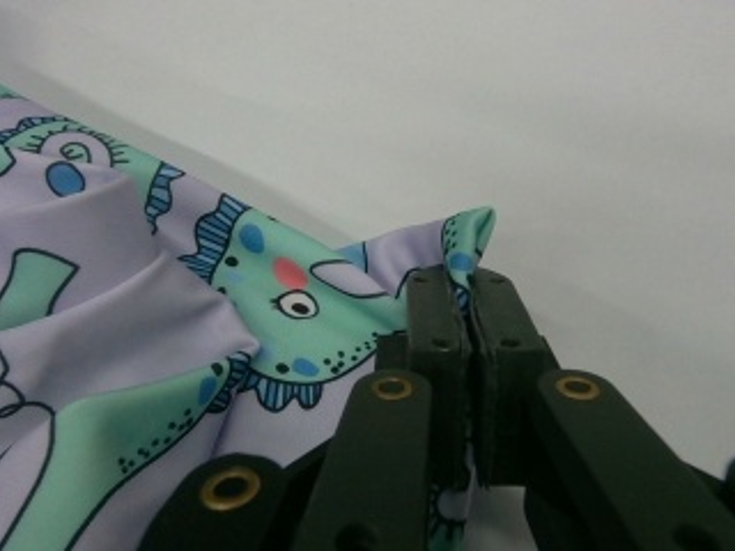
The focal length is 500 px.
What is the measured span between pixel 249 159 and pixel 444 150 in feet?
0.188

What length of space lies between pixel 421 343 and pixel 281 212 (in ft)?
0.217

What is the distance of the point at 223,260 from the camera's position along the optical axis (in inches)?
4.92

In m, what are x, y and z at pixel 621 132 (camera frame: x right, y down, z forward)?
(0.070, -0.040, 0.131)

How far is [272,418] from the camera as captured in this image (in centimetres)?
10.1

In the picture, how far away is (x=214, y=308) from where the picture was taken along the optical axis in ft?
0.393

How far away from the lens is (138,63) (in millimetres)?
186

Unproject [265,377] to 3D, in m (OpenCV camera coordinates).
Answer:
(-0.021, 0.021, 0.105)

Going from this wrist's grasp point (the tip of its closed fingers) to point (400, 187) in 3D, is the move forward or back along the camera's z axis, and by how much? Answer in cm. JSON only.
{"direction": "forward", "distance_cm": 2.4}

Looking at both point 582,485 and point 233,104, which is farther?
point 233,104

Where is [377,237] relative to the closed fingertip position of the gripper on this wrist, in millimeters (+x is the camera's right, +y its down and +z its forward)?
(-17, -15, 1)

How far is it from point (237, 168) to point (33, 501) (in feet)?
0.301

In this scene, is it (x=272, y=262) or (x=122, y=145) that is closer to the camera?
(x=272, y=262)

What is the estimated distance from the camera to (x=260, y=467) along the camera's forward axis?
0.197 feet

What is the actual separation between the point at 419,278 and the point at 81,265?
0.263 feet

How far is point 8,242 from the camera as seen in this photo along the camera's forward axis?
12.0 cm

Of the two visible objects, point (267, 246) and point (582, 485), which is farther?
point (267, 246)

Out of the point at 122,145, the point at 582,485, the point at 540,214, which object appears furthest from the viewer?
the point at 122,145

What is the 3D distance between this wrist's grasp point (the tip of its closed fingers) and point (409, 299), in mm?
25

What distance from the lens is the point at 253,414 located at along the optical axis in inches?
4.02

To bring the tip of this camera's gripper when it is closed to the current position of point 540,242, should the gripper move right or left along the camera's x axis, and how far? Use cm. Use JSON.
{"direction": "right", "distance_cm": 2.3}

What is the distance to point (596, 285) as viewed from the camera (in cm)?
11.1

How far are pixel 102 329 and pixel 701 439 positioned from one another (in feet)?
0.404

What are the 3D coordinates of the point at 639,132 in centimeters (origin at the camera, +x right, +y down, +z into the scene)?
(7.4, -3.9, 13.0)

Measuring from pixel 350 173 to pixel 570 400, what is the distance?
95mm

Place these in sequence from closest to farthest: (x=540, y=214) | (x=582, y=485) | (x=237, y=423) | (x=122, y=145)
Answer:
(x=582, y=485), (x=237, y=423), (x=540, y=214), (x=122, y=145)

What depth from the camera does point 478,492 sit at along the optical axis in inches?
3.19
